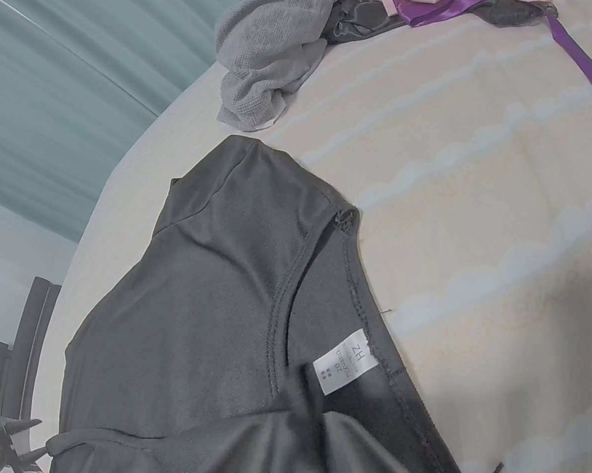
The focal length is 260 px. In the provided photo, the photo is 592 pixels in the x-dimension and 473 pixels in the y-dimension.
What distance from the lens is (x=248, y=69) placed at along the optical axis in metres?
0.270

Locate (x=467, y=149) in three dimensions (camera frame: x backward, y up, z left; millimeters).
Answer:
(-138, 56, -102)

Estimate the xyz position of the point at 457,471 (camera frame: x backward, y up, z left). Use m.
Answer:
(-0.062, -0.085, -0.063)

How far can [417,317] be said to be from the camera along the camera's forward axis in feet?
0.356

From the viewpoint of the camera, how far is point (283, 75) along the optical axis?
29.6 cm

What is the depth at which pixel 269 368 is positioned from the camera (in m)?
0.133

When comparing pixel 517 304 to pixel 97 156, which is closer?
pixel 517 304

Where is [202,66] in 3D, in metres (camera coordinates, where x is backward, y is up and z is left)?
(-1.280, 0.951, 0.501)

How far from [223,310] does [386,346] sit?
11.8 cm

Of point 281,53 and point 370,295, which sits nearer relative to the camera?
point 370,295

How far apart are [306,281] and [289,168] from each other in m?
0.093

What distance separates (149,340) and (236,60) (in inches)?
12.58

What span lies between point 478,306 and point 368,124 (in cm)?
15.9

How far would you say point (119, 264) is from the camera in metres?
0.389

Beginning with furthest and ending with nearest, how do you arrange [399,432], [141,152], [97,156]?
[97,156] > [141,152] > [399,432]

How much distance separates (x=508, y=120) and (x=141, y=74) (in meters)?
1.706

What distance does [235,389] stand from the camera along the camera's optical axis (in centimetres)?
13.7

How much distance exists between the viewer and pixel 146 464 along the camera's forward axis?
0.396 feet

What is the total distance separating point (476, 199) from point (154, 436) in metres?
0.273

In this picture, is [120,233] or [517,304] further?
[120,233]

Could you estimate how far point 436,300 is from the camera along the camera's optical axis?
4.23 inches

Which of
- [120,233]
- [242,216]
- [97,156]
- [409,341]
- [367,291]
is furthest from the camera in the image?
[97,156]

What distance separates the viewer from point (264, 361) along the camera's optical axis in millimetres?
137
